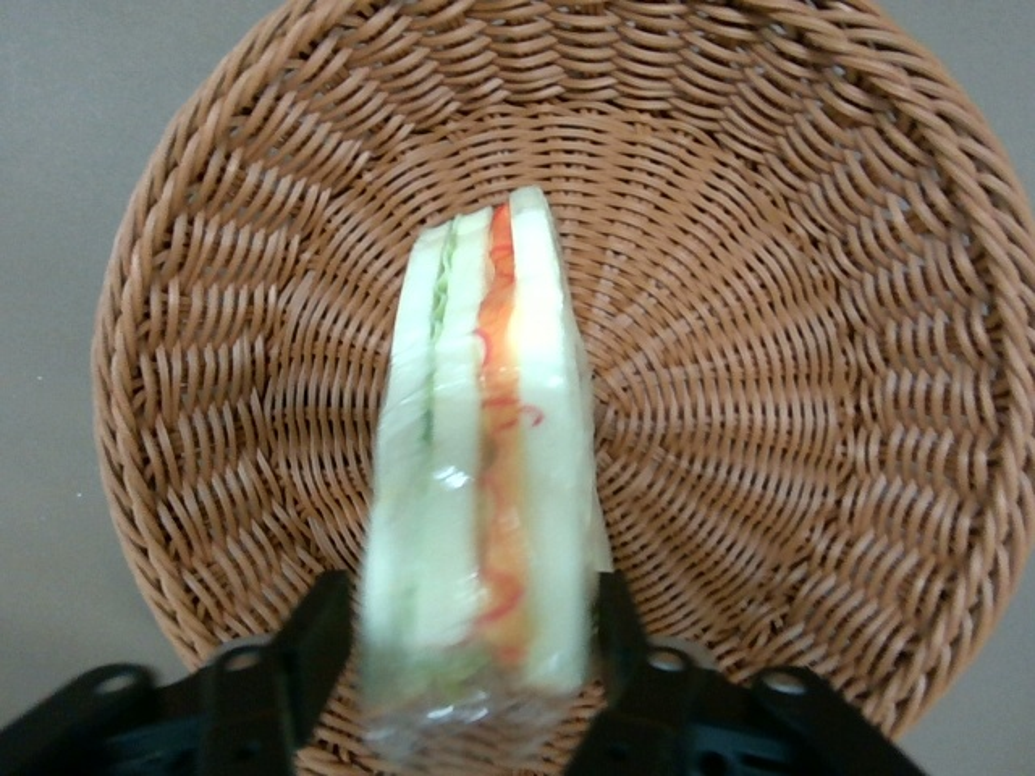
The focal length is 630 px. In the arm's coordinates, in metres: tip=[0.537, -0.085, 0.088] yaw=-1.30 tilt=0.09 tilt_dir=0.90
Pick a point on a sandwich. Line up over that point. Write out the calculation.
Sandwich: at (481, 469)
Where the gripper would land: (475, 597)
Gap right in the picture ≈ 0.004 m
Gap up in the picture ≈ 0.035 m
Picture right, in the arm's axes = (cos(yaw), sin(yaw)) = (cos(-1.30), sin(-1.30)) = (0.267, -0.964)
Picture up, in the arm's axes = (-sin(yaw), cos(yaw)) = (0.964, 0.267)
Move = gap right × picture right + gap up × picture up = 0.004 × (0.267, -0.964) + 0.035 × (0.964, 0.267) = (0.035, 0.005) m
Goal = tip + move = (0.537, -0.085) + (0.035, 0.005) = (0.572, -0.080) m
Length of the move = √(0.035² + 0.005²) = 0.035 m
Lined up already (within 0.02 m)? 0.035 ≥ 0.02, so no
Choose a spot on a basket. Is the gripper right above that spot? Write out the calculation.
Basket: at (777, 322)
Where the gripper would land: (475, 597)
Gap right in the picture ≈ 0.100 m
Gap up in the picture ≈ 0.071 m
Picture right, in the arm's axes = (cos(yaw), sin(yaw)) = (cos(-1.30), sin(-1.30)) = (0.267, -0.964)
Picture up, in the arm's axes = (-sin(yaw), cos(yaw)) = (0.964, 0.267)
Move = gap right × picture right + gap up × picture up = 0.100 × (0.267, -0.964) + 0.071 × (0.964, 0.267) = (0.095, -0.077) m
Goal = tip + move = (0.537, -0.085) + (0.095, -0.077) = (0.632, -0.162) m
Length of the move = √(0.095² + (-0.077)²) = 0.122 m
Lined up (within 0.02 m)? 0.122 ≥ 0.02, so no
